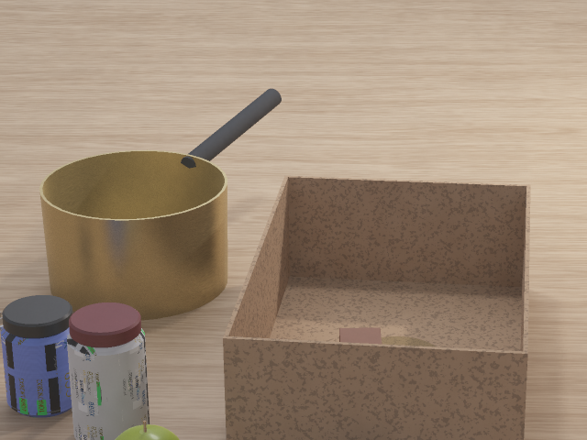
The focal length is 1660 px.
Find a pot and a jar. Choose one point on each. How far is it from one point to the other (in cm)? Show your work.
Pot: pixel (143, 249), depth: about 169.7 cm
Jar: pixel (107, 370), depth: about 144.8 cm
Gap across the image: about 10.1 cm
Depth gap = 169.7 - 144.8 = 24.9 cm
Total distance = sqrt(gap across the image^2 + depth gap^2) = sqrt(10.1^2 + 24.9^2) = 26.9 cm
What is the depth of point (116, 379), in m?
1.453
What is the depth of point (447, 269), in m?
1.788
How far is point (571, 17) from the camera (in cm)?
272.4
